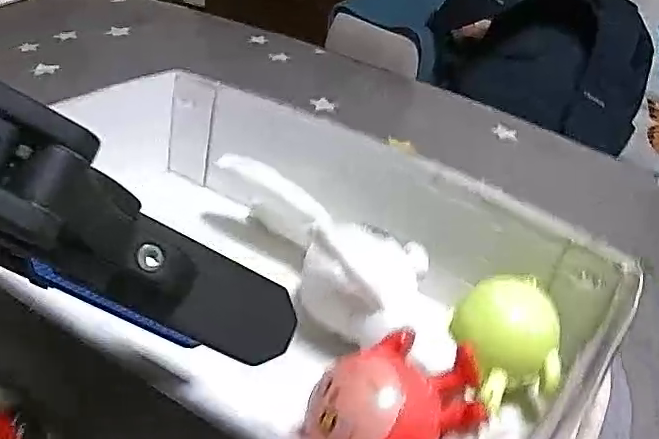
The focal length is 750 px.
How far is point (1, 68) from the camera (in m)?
0.597
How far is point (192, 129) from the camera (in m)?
0.428
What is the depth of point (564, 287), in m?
0.324
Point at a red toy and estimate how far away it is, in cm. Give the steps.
Location: (378, 409)
Edge pixels: (336, 363), (453, 432)
Size in the image = √((453 - 336)² + (432 - 363)²) = 136 px
Real size ≈ 4.8 cm
Depth = focal length × real size / size in the image = 750 × 4.8 / 136 = 26.5 cm
